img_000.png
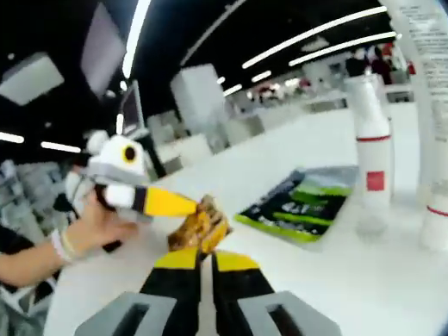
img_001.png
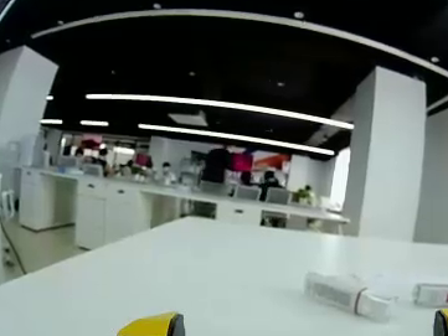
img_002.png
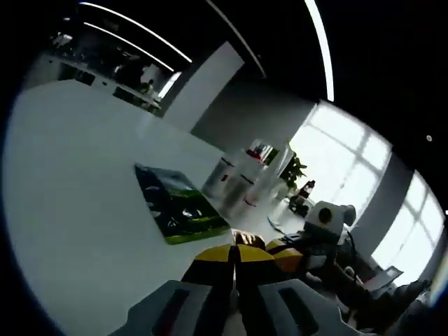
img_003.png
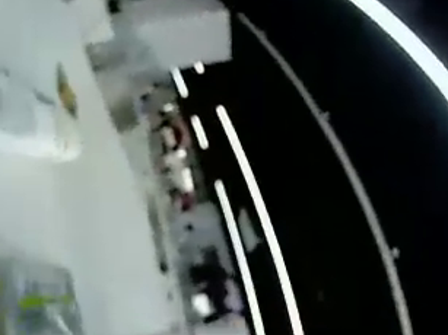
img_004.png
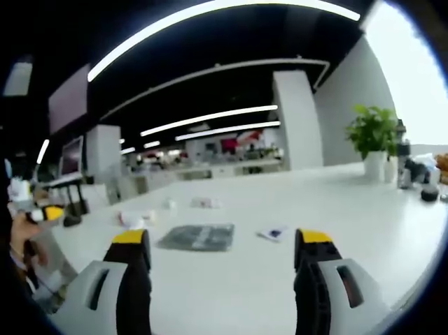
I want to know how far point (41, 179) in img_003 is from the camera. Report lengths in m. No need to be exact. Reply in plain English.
Around 0.20 m.
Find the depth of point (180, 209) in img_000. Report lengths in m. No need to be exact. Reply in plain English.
Estimated at 0.17 m.
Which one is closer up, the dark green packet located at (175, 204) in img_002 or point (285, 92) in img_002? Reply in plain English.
The closer one is the dark green packet located at (175, 204) in img_002.
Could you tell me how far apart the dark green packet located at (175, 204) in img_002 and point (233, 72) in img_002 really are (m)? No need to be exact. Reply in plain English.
Around 3.13 m, point to point.
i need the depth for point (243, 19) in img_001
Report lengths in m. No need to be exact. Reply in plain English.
Maybe 2.52 m.
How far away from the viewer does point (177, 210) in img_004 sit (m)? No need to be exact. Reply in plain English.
Maybe 0.51 m.
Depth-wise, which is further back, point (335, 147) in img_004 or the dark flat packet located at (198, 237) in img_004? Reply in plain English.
Farther: point (335, 147) in img_004
